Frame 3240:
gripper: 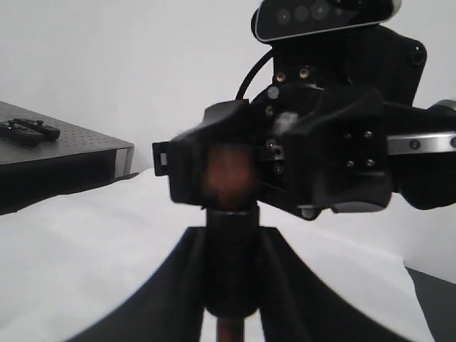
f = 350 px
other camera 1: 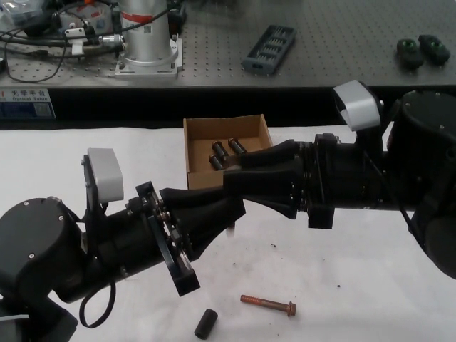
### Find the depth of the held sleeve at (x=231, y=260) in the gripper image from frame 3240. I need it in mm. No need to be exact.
105

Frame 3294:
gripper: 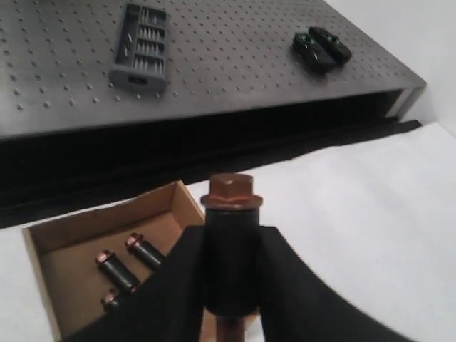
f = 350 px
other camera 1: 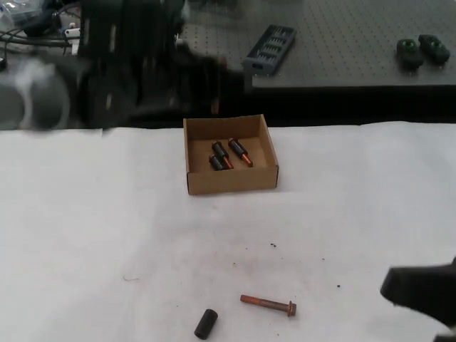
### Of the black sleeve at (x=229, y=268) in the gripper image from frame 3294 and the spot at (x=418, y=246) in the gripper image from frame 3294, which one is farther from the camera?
spot at (x=418, y=246) in the gripper image from frame 3294

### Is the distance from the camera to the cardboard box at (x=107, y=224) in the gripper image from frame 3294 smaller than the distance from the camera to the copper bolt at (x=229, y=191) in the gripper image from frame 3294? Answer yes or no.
no

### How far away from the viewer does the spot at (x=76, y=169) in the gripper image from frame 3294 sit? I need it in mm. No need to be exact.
378

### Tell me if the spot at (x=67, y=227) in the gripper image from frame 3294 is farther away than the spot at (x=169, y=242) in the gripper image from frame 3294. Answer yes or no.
no

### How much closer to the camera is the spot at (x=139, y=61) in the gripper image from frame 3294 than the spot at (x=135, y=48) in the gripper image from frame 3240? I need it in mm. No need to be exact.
398

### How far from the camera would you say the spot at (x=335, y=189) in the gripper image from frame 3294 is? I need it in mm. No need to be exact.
483

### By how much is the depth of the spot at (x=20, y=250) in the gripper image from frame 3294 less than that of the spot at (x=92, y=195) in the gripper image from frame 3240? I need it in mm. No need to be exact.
326

